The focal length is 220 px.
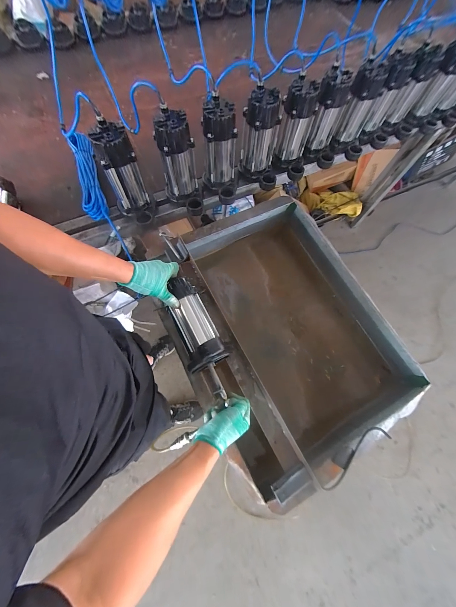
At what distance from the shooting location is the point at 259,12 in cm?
109.2

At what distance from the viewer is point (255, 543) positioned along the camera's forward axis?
1.070m

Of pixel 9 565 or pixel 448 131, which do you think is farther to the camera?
pixel 448 131

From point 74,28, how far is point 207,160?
3.043ft

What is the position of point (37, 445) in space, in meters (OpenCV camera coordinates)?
(-0.162, 0.121, 0.191)

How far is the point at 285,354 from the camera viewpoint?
799 millimetres

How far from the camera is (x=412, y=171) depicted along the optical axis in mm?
1635

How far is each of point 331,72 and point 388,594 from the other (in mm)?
2085

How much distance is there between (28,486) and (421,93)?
1.378m

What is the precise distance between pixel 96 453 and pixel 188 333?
0.273 meters

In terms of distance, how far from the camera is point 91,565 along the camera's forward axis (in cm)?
26.3

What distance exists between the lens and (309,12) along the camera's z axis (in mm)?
1190

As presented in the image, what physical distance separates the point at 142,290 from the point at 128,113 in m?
0.814

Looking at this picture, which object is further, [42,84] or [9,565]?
[42,84]

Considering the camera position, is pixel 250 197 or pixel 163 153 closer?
pixel 163 153

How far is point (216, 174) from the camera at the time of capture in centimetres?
77.3

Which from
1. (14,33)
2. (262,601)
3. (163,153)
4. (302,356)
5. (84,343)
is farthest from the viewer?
(262,601)

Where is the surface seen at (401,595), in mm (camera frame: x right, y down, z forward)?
(784, 1323, 1016)

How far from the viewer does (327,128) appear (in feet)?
2.489

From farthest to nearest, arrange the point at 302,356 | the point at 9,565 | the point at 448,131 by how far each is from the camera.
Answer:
the point at 448,131
the point at 302,356
the point at 9,565

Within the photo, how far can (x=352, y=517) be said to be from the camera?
111.8 centimetres

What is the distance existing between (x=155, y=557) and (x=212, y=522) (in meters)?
1.093

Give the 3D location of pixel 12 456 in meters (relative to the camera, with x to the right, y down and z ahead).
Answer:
(-0.163, 0.116, 0.170)
